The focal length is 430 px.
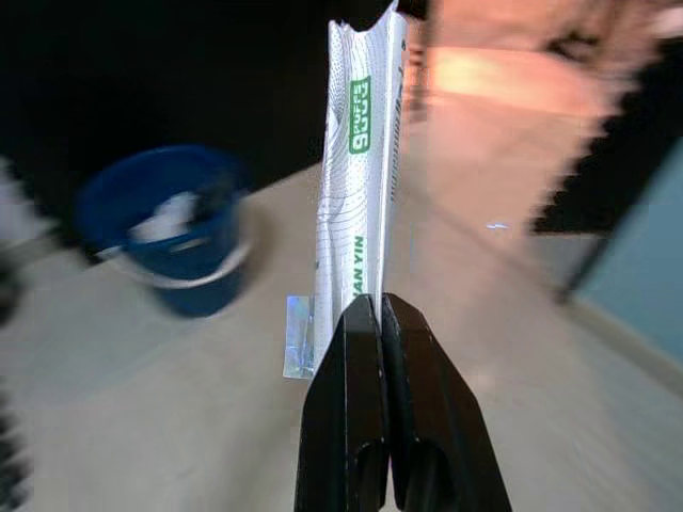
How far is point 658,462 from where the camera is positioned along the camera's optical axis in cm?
82.0

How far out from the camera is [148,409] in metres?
0.867

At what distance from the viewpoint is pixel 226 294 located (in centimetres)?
95.3

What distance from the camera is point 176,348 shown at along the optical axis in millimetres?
945

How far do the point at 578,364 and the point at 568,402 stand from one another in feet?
0.320

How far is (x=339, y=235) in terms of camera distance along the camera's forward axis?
0.442 ft

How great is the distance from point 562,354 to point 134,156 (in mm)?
1001

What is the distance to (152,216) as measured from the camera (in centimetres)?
98.3

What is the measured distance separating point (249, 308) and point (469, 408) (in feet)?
3.204

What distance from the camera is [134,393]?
2.899 ft

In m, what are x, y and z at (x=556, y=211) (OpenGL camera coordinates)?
(0.524, 0.092, -1.066)

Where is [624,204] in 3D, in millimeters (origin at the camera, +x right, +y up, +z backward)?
(527, 84, -812)

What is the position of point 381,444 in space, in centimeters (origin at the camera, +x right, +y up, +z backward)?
(0.6, -2.9, -6.5)

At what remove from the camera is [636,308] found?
873 mm

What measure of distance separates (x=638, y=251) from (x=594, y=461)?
0.404m

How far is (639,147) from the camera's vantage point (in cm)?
86.9

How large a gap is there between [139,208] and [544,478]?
977 mm

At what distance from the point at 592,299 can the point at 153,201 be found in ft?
3.224
